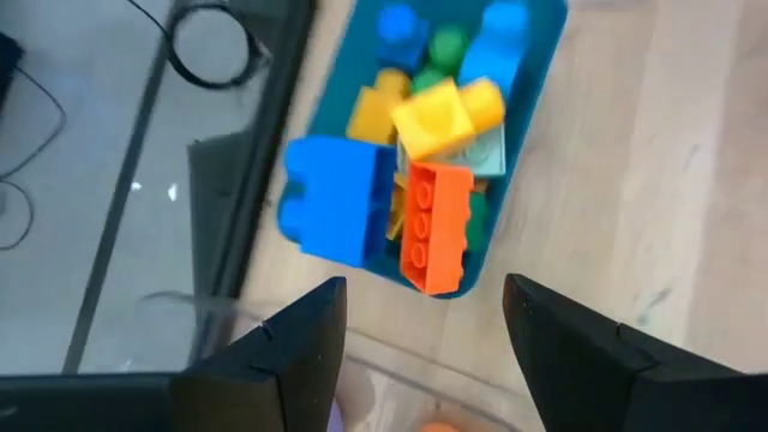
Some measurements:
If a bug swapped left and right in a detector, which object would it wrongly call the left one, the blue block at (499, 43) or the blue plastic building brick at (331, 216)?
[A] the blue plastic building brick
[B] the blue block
[B]
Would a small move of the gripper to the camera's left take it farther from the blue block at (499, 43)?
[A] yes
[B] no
[A]
